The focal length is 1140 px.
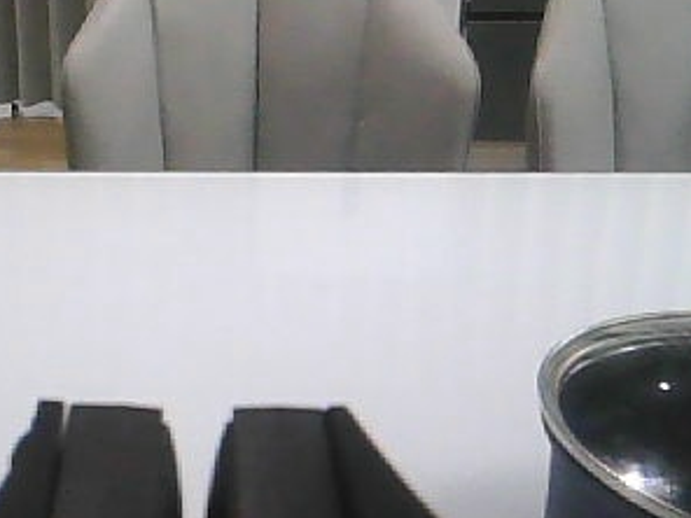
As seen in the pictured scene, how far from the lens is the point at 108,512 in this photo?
0.094 meters

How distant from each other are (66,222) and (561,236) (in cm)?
34.4

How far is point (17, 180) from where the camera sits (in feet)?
2.887

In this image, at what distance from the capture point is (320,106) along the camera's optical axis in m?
1.374

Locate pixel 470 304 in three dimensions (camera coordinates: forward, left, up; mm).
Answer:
(699, -73, -27)

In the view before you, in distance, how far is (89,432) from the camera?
0.106 metres

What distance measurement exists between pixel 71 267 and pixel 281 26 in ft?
2.368

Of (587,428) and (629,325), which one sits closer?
(587,428)

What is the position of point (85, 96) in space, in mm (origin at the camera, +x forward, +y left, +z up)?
(1247, 289, 181)

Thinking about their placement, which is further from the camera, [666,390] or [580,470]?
[666,390]

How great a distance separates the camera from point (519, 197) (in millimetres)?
893

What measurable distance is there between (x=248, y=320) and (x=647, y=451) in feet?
1.075

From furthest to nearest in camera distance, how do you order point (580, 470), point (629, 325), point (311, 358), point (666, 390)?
point (311, 358) → point (629, 325) → point (666, 390) → point (580, 470)

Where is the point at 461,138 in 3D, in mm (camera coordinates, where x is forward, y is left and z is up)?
(1307, -128, 135)

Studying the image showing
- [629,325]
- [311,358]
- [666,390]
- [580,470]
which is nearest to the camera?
[580,470]

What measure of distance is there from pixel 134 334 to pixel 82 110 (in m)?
0.673

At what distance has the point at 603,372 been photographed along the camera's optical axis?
0.427m

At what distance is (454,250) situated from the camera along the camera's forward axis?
30.74 inches

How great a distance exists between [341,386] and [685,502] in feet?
0.885

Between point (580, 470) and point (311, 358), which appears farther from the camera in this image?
point (311, 358)

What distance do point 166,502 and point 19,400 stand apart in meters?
0.483

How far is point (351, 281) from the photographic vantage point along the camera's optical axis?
0.721 metres

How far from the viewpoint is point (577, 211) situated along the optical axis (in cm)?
86.9
